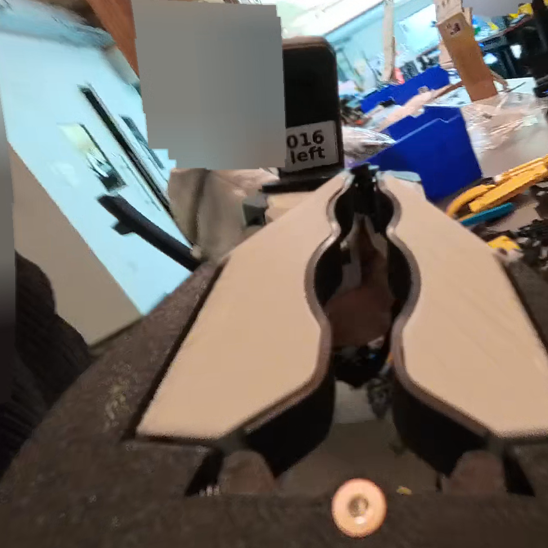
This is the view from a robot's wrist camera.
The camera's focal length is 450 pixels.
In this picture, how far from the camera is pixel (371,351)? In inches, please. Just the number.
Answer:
11.0
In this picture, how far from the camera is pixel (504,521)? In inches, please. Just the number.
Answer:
2.0
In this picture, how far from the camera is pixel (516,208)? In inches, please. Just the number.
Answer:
17.2
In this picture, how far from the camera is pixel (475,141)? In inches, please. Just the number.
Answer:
26.2
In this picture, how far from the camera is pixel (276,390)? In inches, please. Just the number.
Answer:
2.9
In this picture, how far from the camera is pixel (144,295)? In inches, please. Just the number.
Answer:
182.3
